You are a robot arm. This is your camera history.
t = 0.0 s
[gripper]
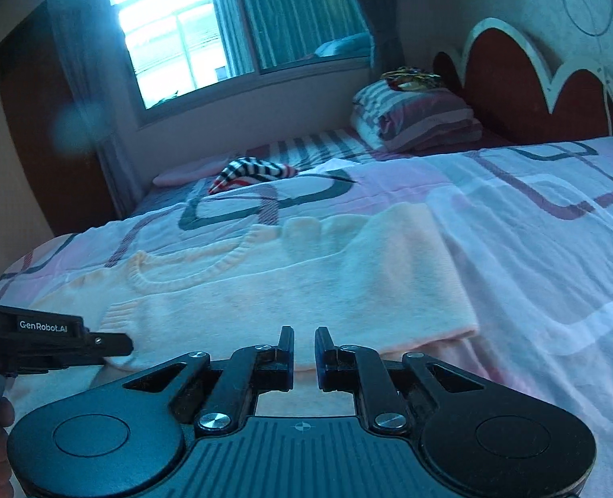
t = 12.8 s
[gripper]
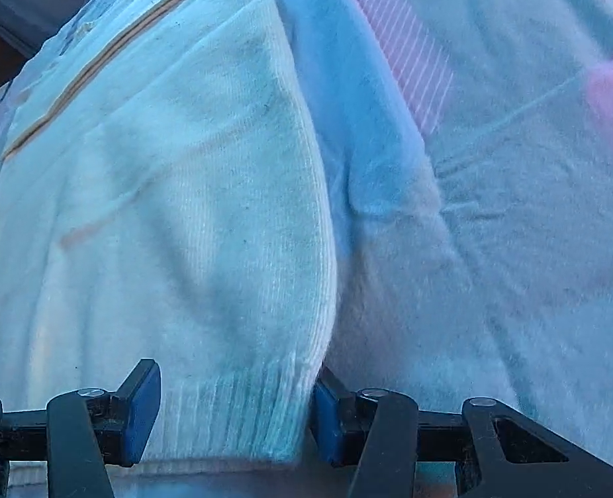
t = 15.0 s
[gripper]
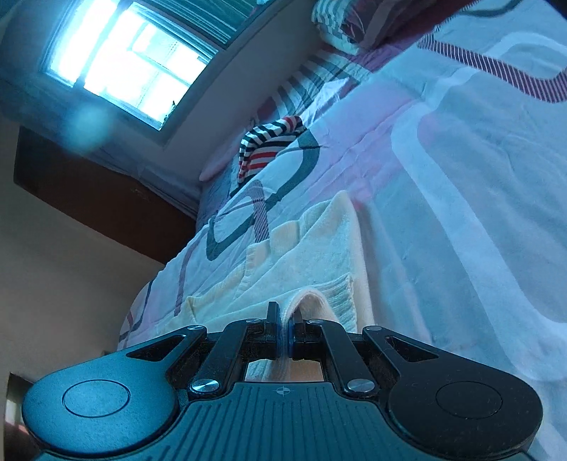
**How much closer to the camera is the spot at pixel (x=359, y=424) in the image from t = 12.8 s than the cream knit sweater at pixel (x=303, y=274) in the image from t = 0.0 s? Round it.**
15 centimetres

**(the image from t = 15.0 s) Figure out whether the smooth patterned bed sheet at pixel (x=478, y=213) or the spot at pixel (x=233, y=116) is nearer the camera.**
the smooth patterned bed sheet at pixel (x=478, y=213)

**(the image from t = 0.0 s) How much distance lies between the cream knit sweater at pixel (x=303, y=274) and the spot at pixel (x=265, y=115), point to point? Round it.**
175 centimetres

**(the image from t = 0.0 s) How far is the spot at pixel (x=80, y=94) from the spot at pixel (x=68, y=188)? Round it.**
78 centimetres

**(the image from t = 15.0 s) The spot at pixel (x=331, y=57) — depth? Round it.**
115 centimetres

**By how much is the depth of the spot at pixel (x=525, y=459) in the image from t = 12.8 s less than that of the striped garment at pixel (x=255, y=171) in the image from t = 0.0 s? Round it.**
81 centimetres

